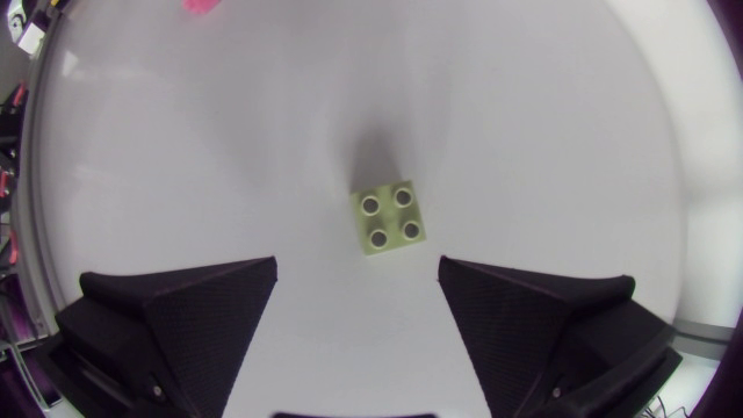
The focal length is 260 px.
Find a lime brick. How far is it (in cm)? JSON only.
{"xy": [389, 218], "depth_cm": 12.7}
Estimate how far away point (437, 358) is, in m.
0.139
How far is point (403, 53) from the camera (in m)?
0.157
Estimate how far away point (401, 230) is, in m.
0.124
